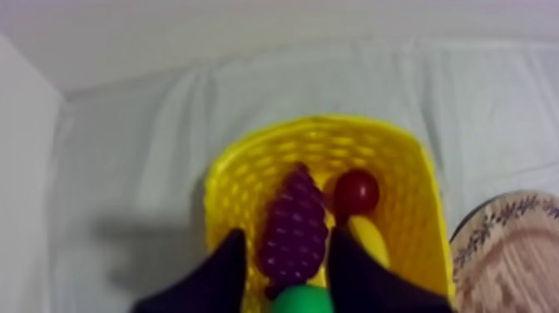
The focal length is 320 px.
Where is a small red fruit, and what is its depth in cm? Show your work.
Location: (357, 191)
Edges: (332, 200), (379, 186)
Span in the image = √((379 − 332)² + (200 − 186)²) = 49 px
Real span ≈ 5.0 cm
Distance from the camera = focal length × real span / span in the image = 320 × 5.0 / 49 = 32.7 cm
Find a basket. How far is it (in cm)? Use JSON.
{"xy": [240, 166], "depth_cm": 26.9}
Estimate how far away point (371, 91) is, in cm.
37.9
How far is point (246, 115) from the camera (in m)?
0.384
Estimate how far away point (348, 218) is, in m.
0.319
